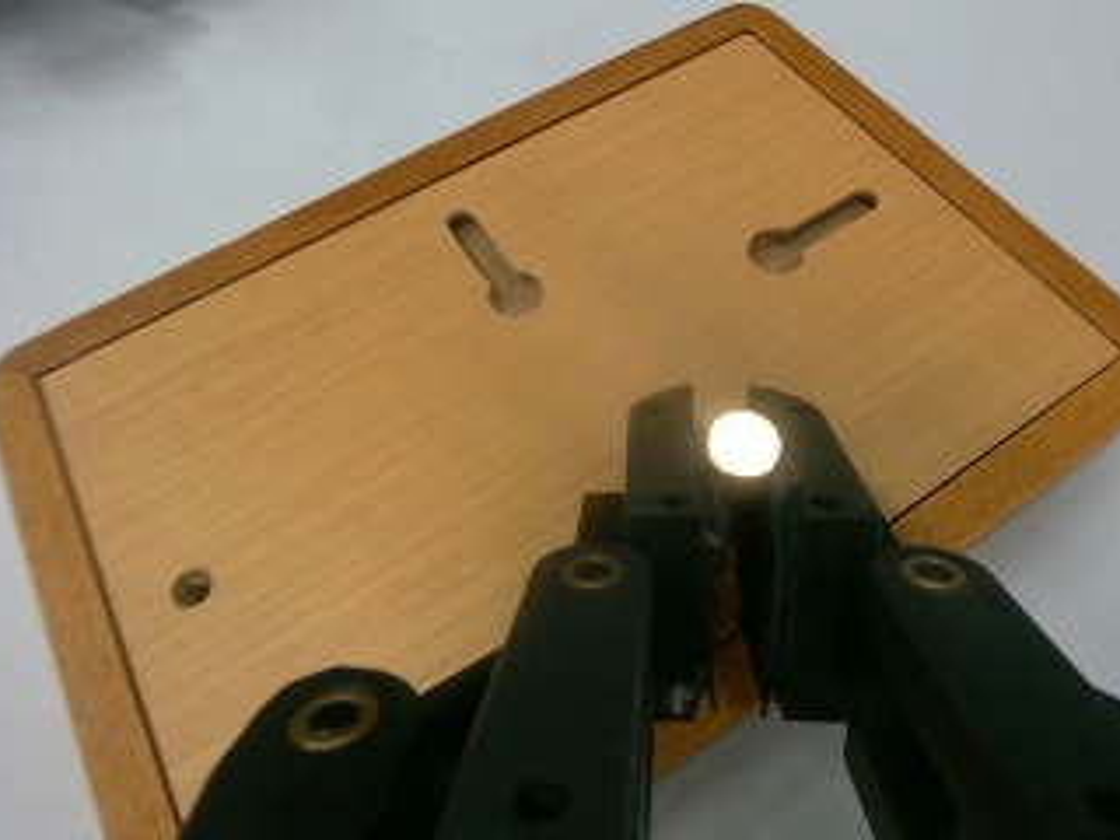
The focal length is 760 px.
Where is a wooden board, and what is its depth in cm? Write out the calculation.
Location: (295, 428)
Opposite edges: (37, 570), (1018, 215)
Size in pixels = sqrt((1018 - 37)^2 + (570 - 215)^2) = 1043 px
Actual size ≈ 17.6 cm
Depth = focal length * actual size / size in pixels = 760 * 17.6 / 1043 = 12.8 cm
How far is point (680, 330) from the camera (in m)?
0.132
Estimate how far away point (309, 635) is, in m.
0.091
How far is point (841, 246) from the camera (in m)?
0.140
